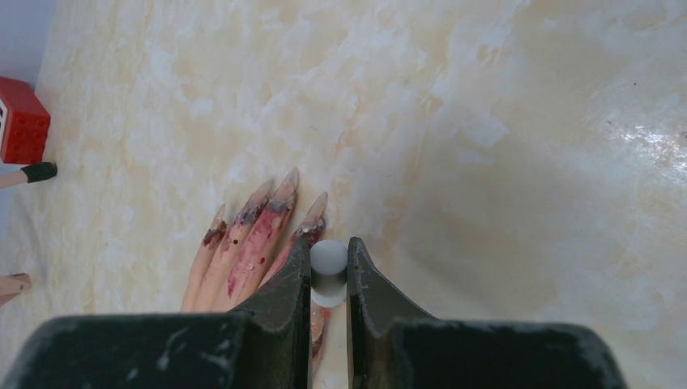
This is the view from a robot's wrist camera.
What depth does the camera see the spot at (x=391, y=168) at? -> about 16.4cm
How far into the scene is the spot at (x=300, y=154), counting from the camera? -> about 19.3cm
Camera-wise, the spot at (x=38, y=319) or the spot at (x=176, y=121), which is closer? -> the spot at (x=176, y=121)
